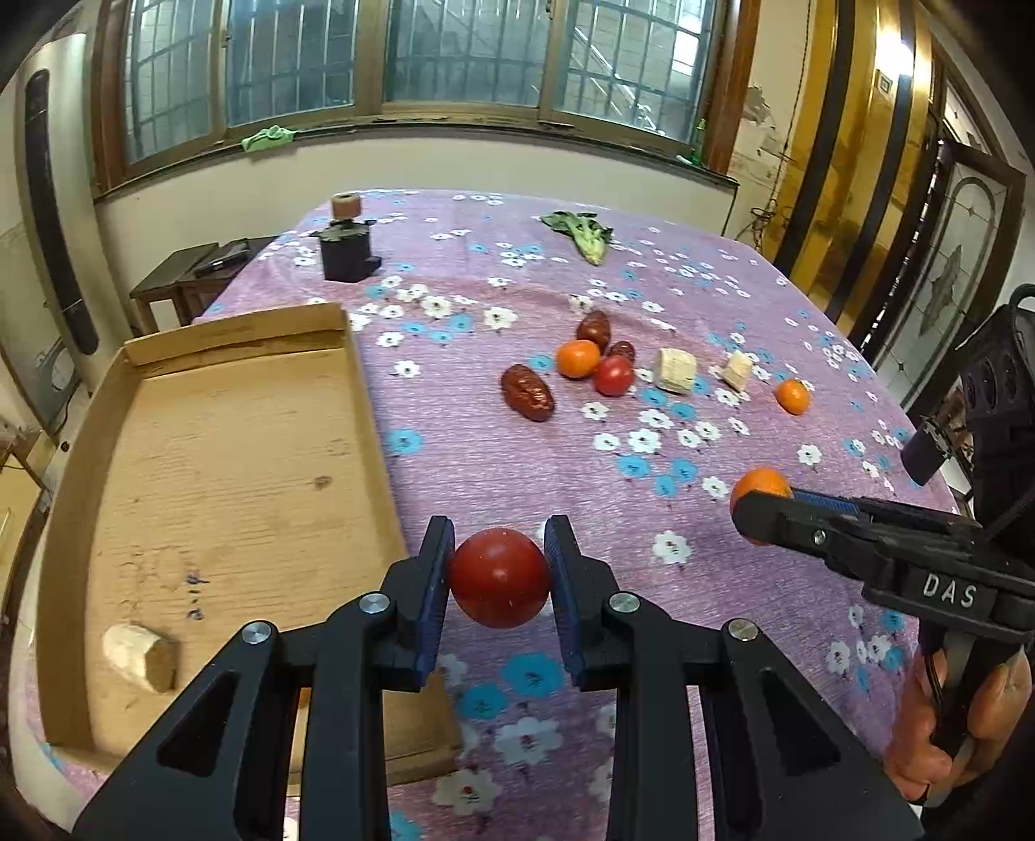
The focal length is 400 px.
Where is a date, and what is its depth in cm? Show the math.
Pixel: (528, 402)
Opposite edges: (504, 371), (550, 417)
Size in the image = √((550 − 504)² + (417 − 371)²) = 65 px
Real size ≈ 4.4 cm
Distance = focal length × real size ÷ size in the image = 400 × 4.4 ÷ 65 = 27.1 cm
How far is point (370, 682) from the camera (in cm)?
5.8
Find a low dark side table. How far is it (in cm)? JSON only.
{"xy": [188, 279], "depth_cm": 97.6}
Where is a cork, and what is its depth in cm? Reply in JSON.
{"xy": [346, 207], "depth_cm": 34.7}
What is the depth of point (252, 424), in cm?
23.0
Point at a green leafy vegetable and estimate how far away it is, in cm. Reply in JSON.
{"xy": [583, 237], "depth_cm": 50.3}
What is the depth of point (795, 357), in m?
0.395
